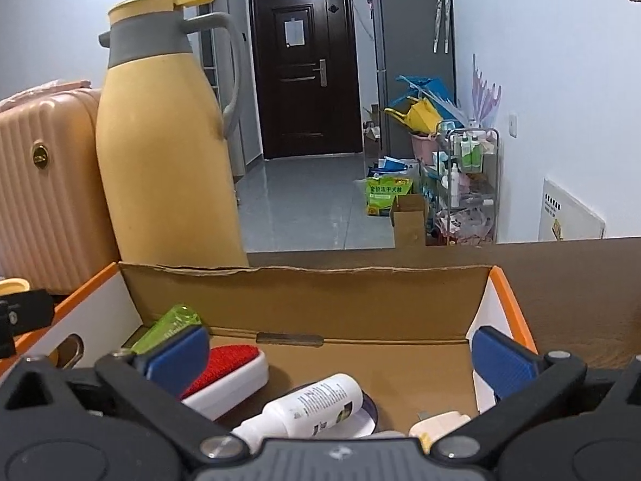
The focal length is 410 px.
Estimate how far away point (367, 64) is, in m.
4.018
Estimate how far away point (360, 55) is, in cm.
400.0
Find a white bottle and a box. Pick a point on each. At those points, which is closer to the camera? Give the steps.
White bottle: pixel (315, 408), depth ≈ 20.7 cm
Box: pixel (408, 215), depth ≈ 201.2 cm
Comparison: 20.7 < 201.2
Answer: white bottle
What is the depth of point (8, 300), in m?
0.135
